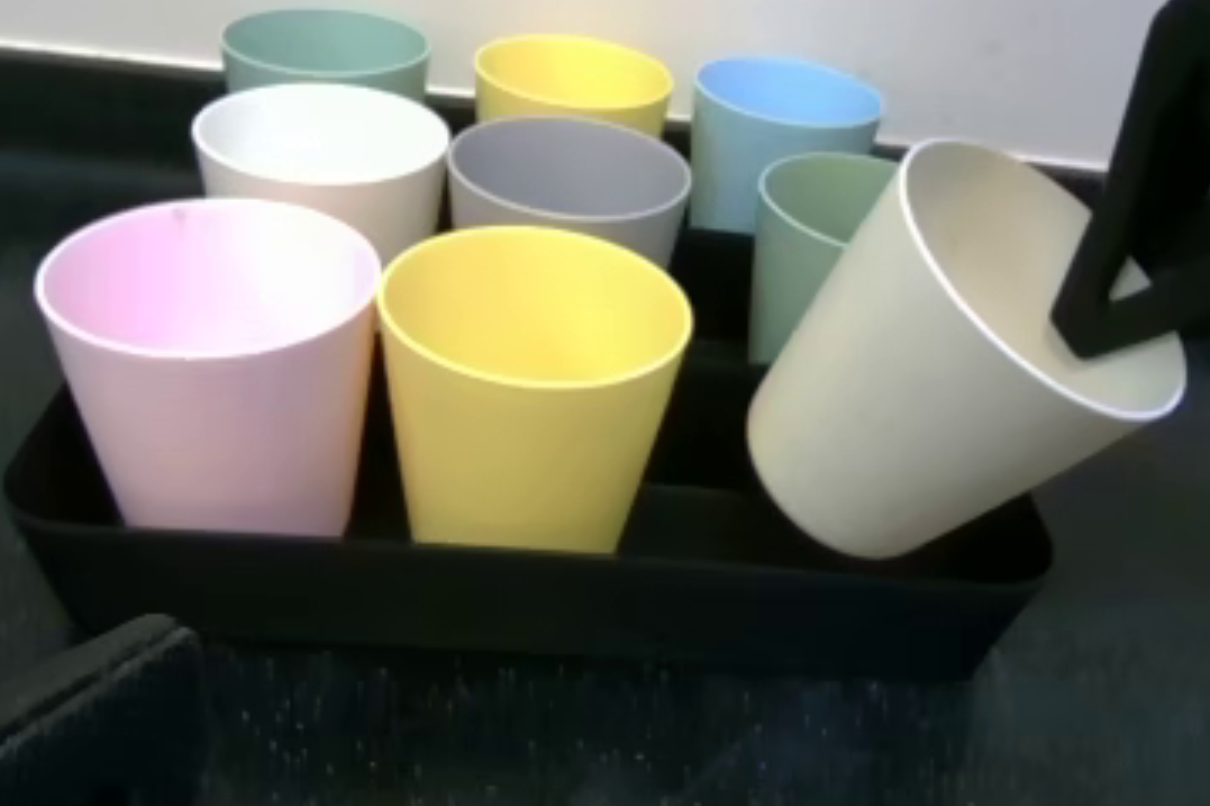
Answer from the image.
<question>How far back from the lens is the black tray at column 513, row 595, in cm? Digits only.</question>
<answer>26.4</answer>
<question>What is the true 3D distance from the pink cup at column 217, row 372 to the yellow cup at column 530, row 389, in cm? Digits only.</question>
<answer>6.5</answer>
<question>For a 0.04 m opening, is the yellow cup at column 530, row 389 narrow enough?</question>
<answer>Nope.</answer>
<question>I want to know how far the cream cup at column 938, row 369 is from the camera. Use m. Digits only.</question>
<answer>0.221</answer>
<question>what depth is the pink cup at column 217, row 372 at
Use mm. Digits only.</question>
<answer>228</answer>
